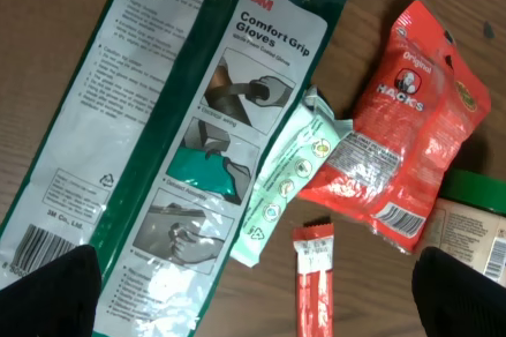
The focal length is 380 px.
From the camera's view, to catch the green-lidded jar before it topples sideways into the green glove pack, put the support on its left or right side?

Left

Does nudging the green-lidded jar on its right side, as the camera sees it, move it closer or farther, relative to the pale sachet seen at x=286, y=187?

Closer

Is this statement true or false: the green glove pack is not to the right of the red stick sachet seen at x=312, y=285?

True

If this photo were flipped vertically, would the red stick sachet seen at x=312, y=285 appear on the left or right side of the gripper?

Right

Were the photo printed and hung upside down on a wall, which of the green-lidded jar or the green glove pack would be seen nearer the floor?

The green glove pack

